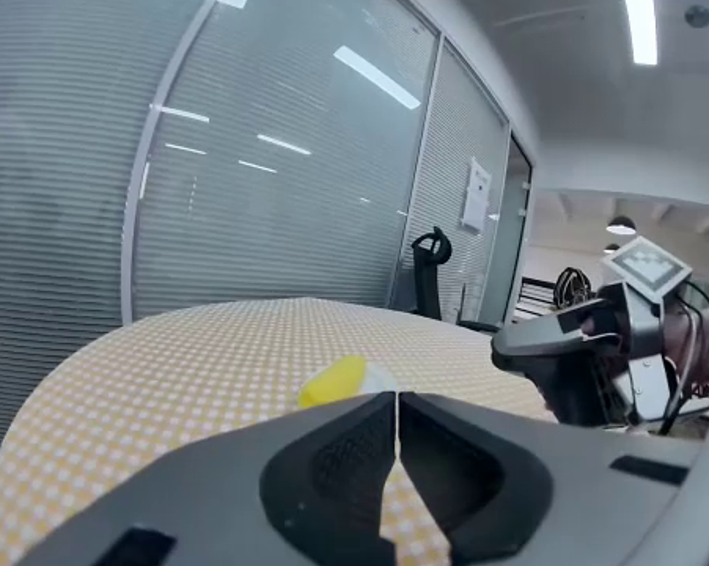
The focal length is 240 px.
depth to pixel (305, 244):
879 mm
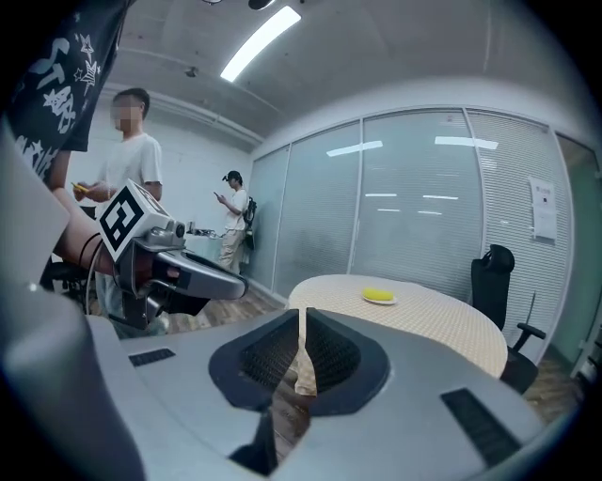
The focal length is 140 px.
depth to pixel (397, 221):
1052 mm
